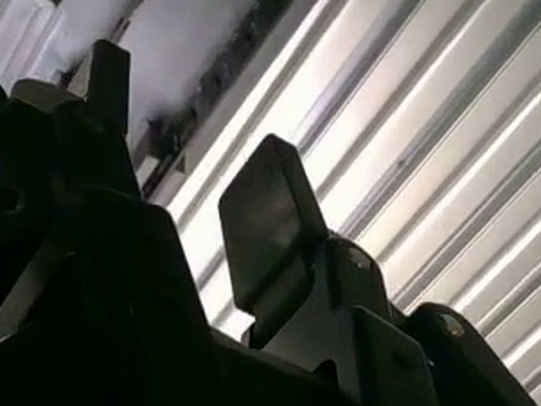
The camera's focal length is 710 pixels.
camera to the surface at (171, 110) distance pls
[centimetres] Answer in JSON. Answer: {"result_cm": 24.5}
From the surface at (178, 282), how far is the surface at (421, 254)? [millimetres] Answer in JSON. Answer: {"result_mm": 227}
